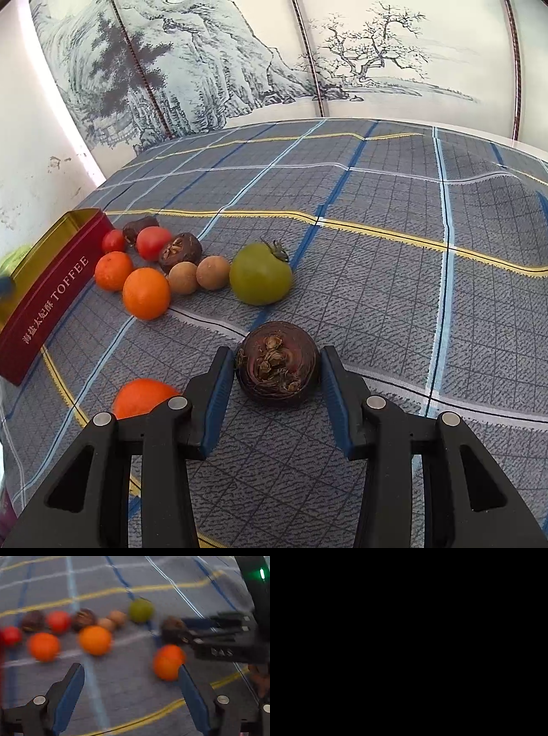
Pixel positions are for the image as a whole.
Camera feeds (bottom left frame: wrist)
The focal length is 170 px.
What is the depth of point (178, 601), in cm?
30.1
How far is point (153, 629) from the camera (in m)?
0.25
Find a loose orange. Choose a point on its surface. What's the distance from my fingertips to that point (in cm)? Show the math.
Where the fingertips would meet: pixel (131, 666), depth ~ 13.1 cm
Loose orange: pixel (167, 662), depth ~ 17.1 cm
Ahead = object depth - fingertip depth = 17.1 - 13.1 = 4.0 cm
Right of the fingertips ~ 3.8 cm
Down from the fingertips ~ 0.7 cm
Total distance = sqrt(ahead**2 + right**2 + down**2) = sqrt(4.0**2 + 3.8**2 + 0.7**2) = 5.6 cm
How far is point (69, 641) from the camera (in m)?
0.22
